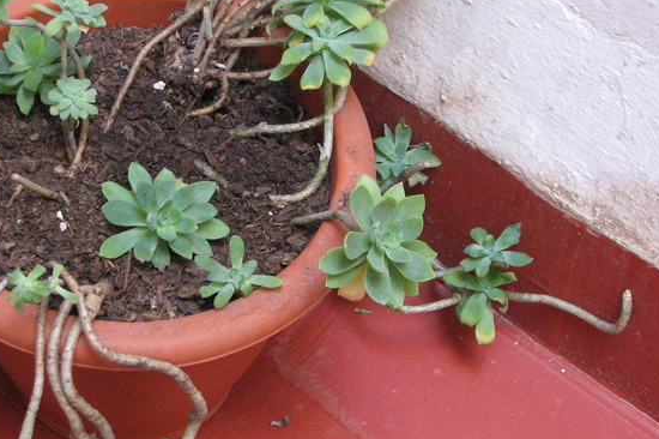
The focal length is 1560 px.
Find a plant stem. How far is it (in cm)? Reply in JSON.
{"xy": [149, 366], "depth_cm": 91.8}
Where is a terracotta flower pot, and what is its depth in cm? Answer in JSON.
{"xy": [162, 340], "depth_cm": 94.1}
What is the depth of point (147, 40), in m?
1.086
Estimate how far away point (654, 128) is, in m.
1.009
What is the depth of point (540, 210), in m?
1.103
